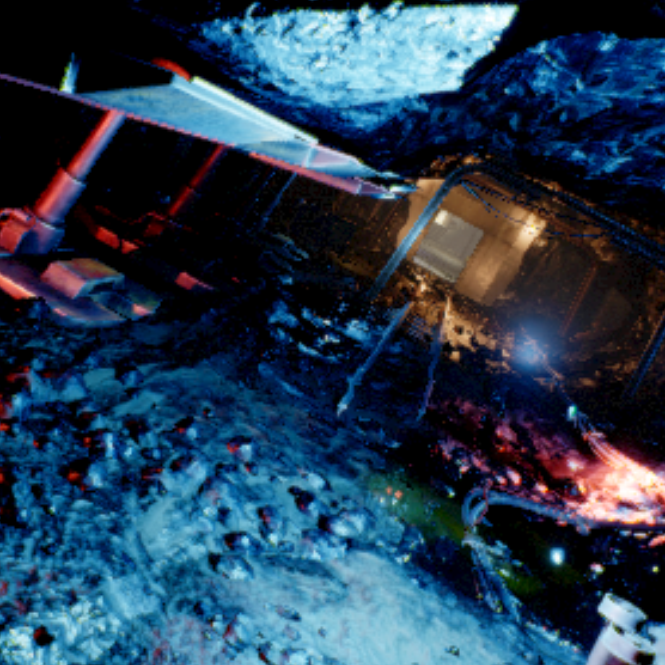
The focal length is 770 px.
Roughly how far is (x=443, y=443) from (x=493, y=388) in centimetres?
429

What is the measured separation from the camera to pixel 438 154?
7766 millimetres

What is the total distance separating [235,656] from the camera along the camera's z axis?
3.44 m

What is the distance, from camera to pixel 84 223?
910 cm

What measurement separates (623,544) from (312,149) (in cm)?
528

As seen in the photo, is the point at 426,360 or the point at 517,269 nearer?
the point at 426,360

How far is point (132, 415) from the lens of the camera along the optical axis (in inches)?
209

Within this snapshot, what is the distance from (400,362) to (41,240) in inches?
228

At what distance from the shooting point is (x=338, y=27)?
2284mm

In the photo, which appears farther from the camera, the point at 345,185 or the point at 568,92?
the point at 345,185

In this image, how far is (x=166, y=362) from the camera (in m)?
6.39

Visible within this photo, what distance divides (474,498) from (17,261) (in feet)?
15.8

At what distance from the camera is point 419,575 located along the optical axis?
538 centimetres

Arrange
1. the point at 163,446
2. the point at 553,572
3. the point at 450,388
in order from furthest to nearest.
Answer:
the point at 450,388
the point at 553,572
the point at 163,446

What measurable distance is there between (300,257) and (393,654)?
1083 centimetres

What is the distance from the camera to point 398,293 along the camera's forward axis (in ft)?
61.3

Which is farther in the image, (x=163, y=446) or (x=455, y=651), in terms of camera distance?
(x=163, y=446)

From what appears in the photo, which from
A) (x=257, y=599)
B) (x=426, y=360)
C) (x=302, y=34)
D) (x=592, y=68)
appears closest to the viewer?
(x=302, y=34)

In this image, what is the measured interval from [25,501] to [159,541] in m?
0.81

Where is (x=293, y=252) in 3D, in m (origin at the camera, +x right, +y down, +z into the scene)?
(-0.76, -1.55, 14.51)

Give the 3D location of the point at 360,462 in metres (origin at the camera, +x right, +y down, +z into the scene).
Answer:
(0.24, 1.13, 6.79)

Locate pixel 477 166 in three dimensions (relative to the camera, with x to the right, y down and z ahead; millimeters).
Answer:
(2796, -3249, 14739)

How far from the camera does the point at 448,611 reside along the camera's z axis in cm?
498
